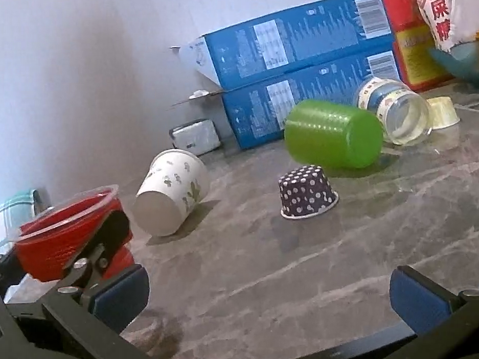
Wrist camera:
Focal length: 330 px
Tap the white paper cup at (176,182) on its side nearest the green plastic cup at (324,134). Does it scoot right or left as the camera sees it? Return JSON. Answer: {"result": "left"}
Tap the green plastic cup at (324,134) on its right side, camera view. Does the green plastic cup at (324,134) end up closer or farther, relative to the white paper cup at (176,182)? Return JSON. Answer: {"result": "closer"}
